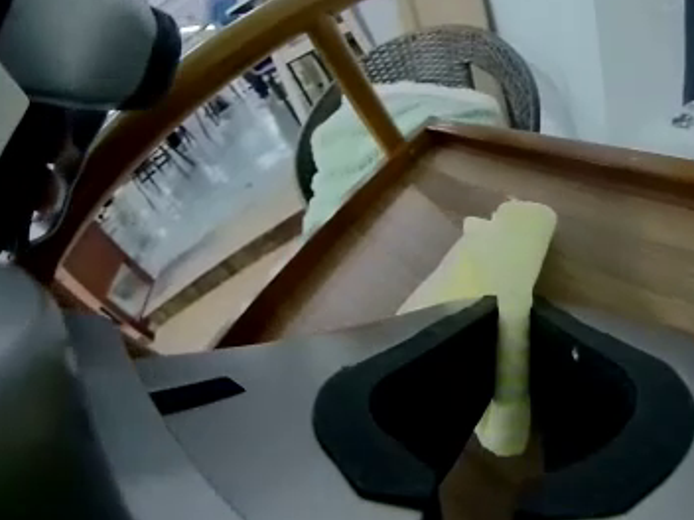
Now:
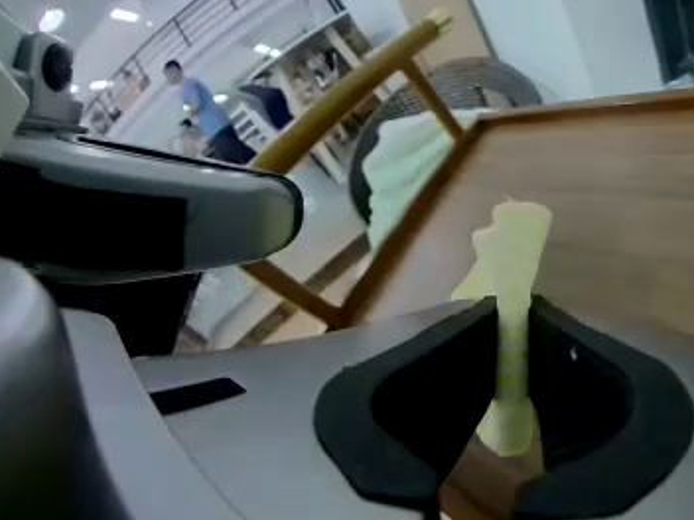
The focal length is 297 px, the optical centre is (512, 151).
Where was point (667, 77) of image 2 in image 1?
[691, 94]
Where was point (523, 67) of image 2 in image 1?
[524, 51]
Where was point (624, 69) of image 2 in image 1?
[645, 77]
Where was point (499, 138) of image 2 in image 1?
[451, 172]
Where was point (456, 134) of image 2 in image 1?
[395, 145]
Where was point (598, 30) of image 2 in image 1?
[626, 22]
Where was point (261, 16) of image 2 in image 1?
out of view
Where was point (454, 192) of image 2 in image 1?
[360, 253]
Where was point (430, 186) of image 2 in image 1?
[330, 232]
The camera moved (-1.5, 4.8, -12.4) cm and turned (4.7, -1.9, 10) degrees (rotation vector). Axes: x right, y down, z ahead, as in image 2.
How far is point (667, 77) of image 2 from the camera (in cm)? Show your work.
Same point in image 1: (691, 94)
Lens distortion: too large to triangulate
Depth by eye ≈ 70.8 cm
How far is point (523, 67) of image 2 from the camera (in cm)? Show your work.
Same point in image 1: (524, 51)
Lens distortion: small
With the camera's turn undone = (524, 51) rotated by (-4.7, 1.9, -10) degrees = (518, 76)
Parallax in y = 76 - 67 = 9 px, too small to triangulate
Depth by eye ≈ 77.6 cm
